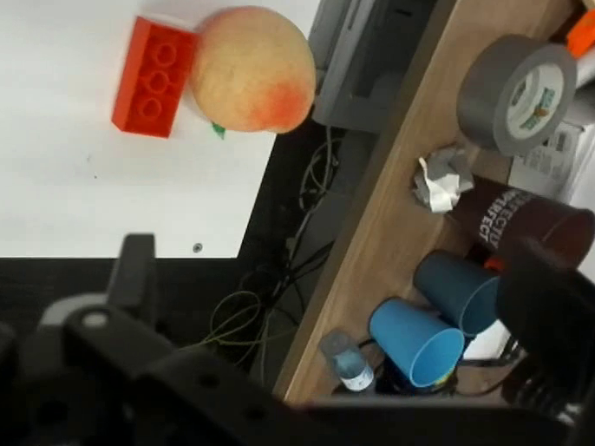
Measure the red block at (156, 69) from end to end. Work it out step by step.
Real span ≈ 6.4 cm
Edges: (140, 134), (167, 26)
Span in the image = √((167 - 140)² + (134 - 26)²) = 111 px
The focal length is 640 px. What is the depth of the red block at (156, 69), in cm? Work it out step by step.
Depth = focal length · real span / span in the image = 640 · 6.4 / 111 = 36.9 cm
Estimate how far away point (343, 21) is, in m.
1.12
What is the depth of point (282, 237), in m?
1.67
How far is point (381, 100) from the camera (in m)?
1.22
